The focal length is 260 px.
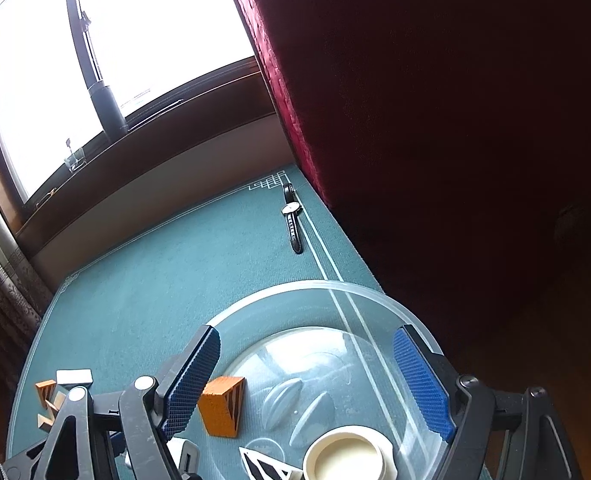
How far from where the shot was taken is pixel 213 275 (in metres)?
0.358

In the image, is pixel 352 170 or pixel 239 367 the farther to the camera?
pixel 352 170

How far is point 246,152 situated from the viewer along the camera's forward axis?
0.605 m

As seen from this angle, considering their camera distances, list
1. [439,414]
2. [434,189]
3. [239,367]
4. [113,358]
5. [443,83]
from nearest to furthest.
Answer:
[439,414] < [239,367] < [113,358] < [443,83] < [434,189]

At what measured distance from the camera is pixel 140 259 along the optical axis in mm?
479

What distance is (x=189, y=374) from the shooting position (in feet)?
0.260

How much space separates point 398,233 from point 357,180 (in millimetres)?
134

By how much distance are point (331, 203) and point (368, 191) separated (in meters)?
0.065

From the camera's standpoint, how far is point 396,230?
1.496ft

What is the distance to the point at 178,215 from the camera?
0.586 meters

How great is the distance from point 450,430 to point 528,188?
0.718m

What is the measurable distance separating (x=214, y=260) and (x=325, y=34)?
1.217 ft

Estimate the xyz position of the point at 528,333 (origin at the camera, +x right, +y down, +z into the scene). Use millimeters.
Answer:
(795, 308, 594)

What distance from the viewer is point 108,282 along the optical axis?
1.501 feet

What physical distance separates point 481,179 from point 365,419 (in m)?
0.504

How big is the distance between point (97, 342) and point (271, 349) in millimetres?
320

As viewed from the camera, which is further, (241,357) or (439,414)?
(241,357)

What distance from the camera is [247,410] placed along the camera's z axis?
188 mm

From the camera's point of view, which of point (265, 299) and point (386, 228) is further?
point (386, 228)

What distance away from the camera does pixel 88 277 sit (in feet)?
1.694

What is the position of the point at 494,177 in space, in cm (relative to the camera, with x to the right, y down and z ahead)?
(42.2, -14.3, 43.8)

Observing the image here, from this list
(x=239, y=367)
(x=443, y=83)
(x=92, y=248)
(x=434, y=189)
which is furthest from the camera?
(x=92, y=248)

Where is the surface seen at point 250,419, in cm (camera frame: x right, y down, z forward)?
(-3.9, 14.8, 18.1)
